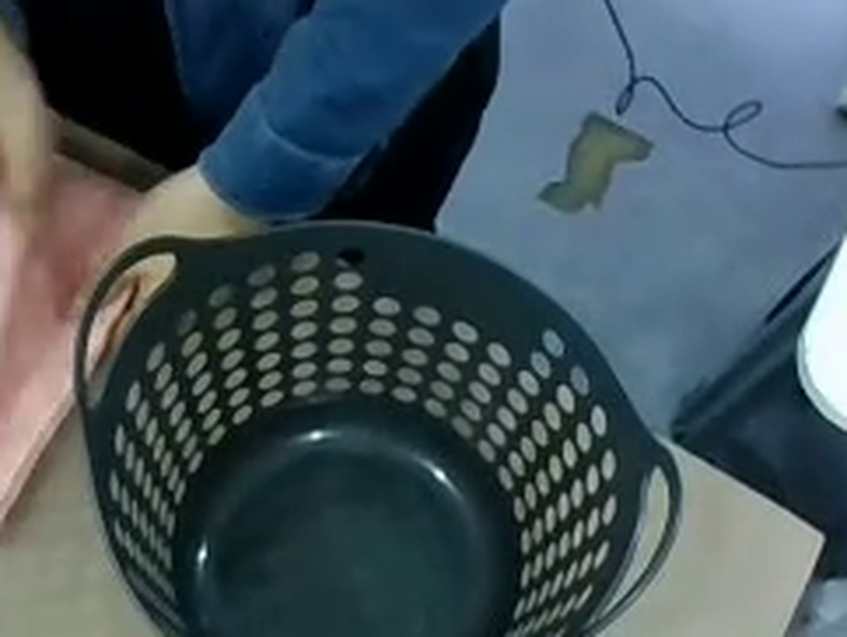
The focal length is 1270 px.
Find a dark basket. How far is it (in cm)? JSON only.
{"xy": [372, 463], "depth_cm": 76.3}
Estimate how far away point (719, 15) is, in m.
2.015
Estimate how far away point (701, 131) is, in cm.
193.2
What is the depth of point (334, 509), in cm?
75.5
